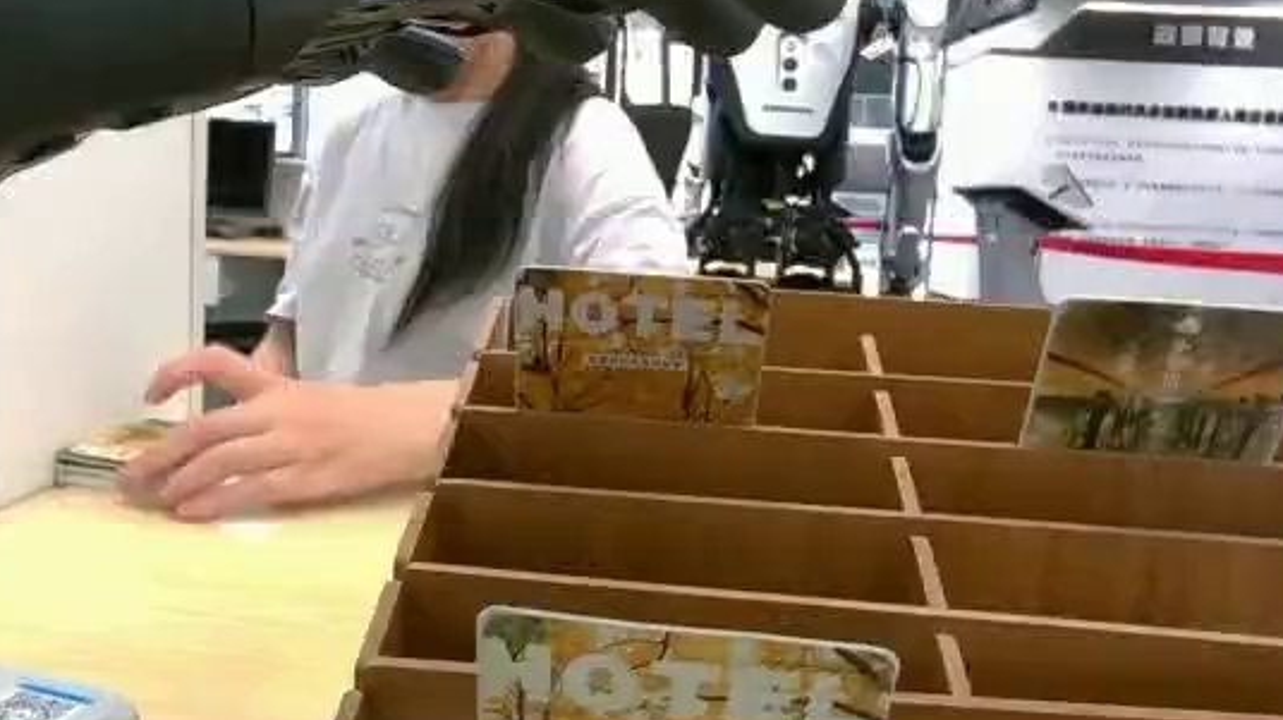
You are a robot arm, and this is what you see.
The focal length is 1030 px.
How far away does the rack at 1214,682 sit from the point where this was shot (inches)?
6.6
What is the maximum extent of the patterned card at 635,343 (inches)?
2.1
Tell me the distance from the viewpoint to the patterned card at 635,343. Give it in inches.
8.8
